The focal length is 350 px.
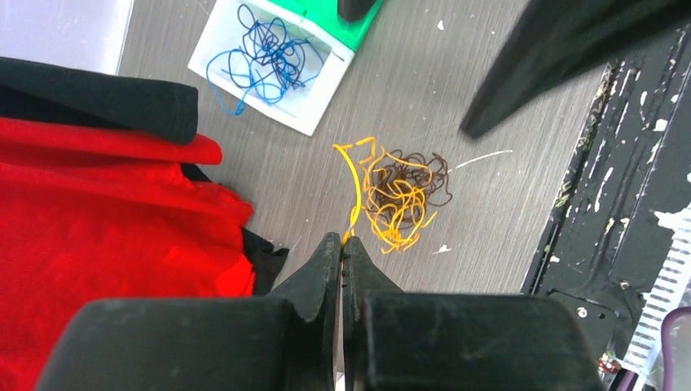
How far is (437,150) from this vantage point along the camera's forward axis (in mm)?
443

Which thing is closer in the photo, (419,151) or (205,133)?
(419,151)

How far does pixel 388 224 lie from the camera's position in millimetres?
464

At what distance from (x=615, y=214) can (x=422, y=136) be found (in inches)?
9.11

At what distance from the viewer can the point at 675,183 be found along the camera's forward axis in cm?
36.6

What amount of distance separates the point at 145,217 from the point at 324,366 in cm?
33.9

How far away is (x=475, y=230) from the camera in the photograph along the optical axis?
0.432 meters

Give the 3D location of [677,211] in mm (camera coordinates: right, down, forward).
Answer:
(348, 14, 365)

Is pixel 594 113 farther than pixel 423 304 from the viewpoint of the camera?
Yes

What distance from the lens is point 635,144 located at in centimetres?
37.8

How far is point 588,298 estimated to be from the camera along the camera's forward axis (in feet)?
1.293

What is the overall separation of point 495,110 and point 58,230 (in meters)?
0.311

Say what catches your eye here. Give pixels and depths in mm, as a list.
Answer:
- white tray (213, 50): 472 mm

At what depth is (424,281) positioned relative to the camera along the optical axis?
452mm

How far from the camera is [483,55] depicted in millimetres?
424

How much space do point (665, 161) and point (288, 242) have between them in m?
0.456

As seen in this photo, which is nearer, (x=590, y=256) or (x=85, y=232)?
(x=85, y=232)

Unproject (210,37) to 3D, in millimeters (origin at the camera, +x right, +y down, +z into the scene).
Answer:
(-176, -209, 457)
